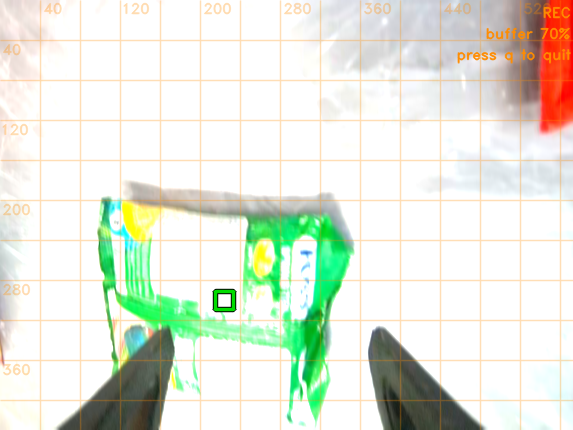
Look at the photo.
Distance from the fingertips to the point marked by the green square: 6.9 cm.
